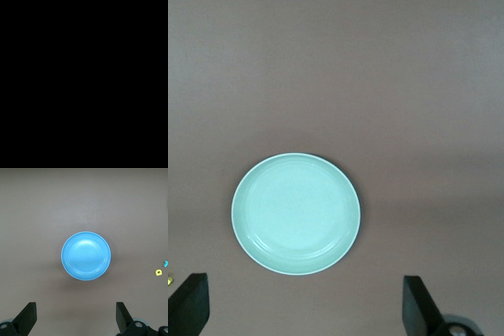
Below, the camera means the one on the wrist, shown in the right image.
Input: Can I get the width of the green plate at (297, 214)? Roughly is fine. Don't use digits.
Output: Twenty centimetres.
